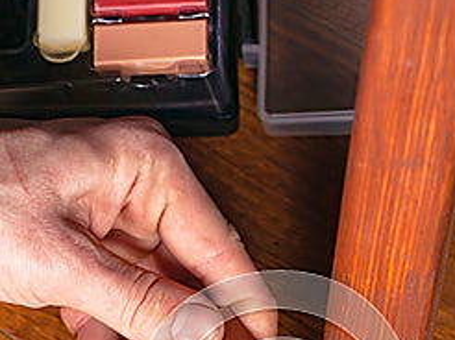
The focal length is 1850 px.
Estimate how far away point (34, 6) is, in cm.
65.7
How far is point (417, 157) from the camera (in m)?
0.475
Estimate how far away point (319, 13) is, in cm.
67.6
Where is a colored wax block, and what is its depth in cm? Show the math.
Location: (152, 48)
Opposite edges: (95, 50), (206, 47)
Apparent size = √((206 − 95)² + (50 − 47)²) = 111 px
Real size ≈ 3.8 cm
Distance from the camera = focal length × real size / apparent size = 1850 × 3.8 / 111 = 63.3 cm
